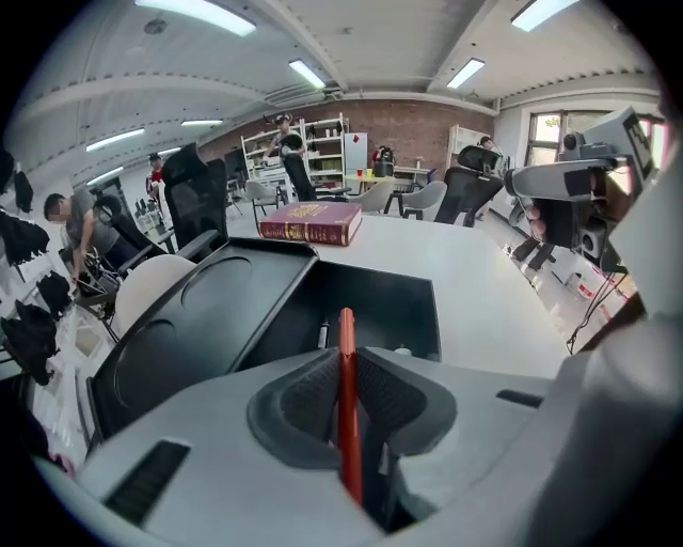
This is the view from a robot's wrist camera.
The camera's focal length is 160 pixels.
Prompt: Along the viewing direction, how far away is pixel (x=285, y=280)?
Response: 138 mm

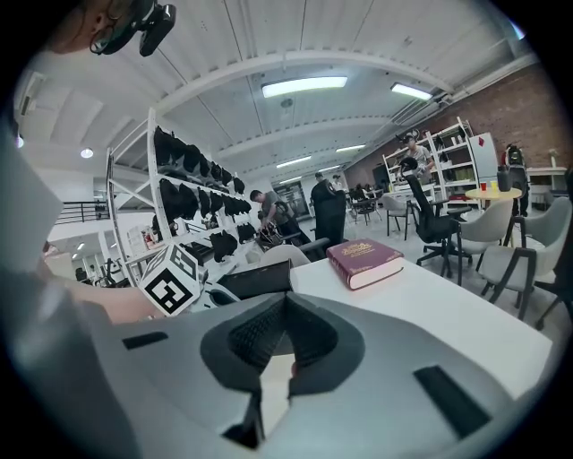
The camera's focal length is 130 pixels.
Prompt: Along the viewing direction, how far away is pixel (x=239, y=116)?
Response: 1915 mm

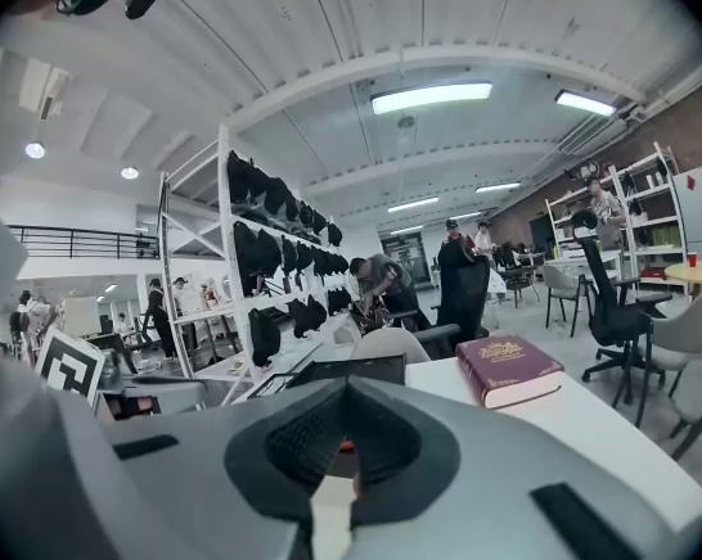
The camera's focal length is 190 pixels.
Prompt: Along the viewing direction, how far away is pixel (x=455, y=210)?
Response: 4267 mm

